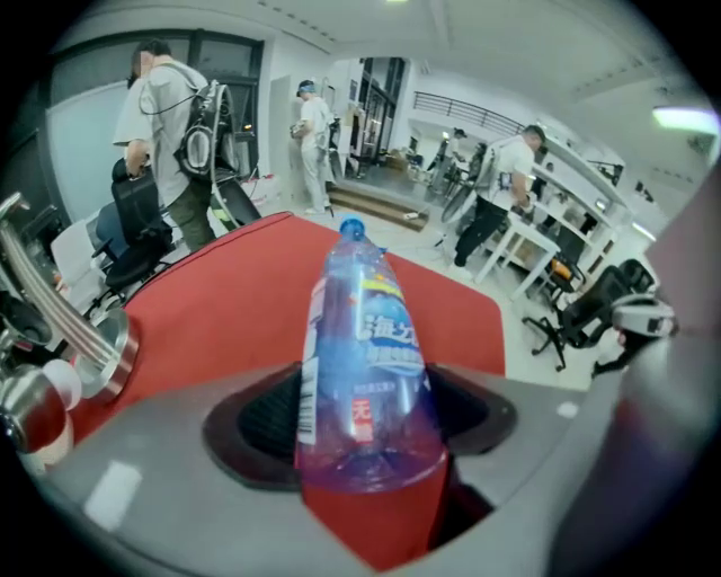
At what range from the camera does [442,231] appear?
2530mm

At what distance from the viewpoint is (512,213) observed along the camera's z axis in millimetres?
1493

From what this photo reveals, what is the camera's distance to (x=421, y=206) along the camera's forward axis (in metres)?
2.623

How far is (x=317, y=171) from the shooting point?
1.890 metres

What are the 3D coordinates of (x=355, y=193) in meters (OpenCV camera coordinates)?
(-0.129, -1.535, 2.751)

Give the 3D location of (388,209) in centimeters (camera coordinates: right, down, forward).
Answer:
(39.7, -114.6, 254.1)

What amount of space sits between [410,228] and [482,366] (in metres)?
2.426

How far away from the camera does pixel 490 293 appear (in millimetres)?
1599

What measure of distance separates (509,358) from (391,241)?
5.553ft

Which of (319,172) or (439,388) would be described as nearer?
(439,388)

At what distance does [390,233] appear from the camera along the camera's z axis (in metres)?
2.167

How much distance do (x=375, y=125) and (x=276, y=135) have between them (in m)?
4.247

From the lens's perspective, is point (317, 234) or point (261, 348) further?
point (317, 234)

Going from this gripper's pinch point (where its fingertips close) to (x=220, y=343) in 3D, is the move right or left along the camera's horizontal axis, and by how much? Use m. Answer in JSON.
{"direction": "left", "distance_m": 0.182}

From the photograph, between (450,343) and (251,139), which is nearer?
(450,343)

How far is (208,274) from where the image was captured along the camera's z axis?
237mm

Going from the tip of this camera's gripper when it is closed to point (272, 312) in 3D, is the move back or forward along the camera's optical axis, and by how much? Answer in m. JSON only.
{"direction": "forward", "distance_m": 0.102}

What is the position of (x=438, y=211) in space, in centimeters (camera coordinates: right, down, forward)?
(132.1, -122.8, 269.6)

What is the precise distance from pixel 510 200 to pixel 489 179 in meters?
0.268

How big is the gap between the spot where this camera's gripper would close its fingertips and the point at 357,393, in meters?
0.049

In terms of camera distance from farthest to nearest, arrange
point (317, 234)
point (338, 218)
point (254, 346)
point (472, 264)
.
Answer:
1. point (338, 218)
2. point (472, 264)
3. point (317, 234)
4. point (254, 346)

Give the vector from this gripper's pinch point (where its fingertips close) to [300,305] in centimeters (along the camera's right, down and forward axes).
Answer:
(-9.5, -1.9, 11.8)

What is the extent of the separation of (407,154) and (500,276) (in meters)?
6.112

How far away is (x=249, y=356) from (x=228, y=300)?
0.332ft

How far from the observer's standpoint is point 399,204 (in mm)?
2568

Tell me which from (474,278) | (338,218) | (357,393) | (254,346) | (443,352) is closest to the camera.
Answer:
(357,393)

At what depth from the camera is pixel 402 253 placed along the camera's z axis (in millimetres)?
1868
